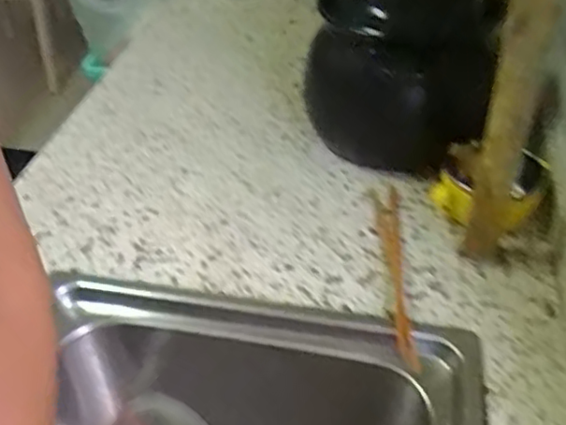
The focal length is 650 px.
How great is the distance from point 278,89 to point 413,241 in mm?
325

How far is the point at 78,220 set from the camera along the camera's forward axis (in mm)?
680

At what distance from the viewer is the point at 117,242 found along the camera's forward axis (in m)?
0.66

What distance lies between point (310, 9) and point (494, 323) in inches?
24.48

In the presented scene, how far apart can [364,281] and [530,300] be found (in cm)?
14.8

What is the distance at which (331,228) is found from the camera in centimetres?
66.3

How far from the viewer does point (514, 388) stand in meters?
0.52

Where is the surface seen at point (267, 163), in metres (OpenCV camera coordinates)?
(-0.019, -0.057, 0.750)

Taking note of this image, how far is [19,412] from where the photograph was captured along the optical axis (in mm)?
348

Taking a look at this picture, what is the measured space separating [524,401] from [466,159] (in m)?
0.24

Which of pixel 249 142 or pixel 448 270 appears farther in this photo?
pixel 249 142

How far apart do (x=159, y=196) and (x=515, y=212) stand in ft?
1.21

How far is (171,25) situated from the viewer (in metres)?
1.02

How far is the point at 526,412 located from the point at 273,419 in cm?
28.1

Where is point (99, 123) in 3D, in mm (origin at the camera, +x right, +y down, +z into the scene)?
(-235, -114, 822)

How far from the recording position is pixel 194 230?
26.27 inches

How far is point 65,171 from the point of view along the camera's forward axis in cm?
73.9

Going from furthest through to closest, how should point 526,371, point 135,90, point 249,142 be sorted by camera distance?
point 135,90 > point 249,142 > point 526,371

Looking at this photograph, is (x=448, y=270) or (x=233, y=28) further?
(x=233, y=28)

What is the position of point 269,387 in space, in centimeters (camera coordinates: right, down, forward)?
(-1.4, 18.6, 69.8)

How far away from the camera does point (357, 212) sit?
0.68 metres

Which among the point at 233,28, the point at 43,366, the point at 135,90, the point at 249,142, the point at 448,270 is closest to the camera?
the point at 43,366

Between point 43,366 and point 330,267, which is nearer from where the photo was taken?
point 43,366
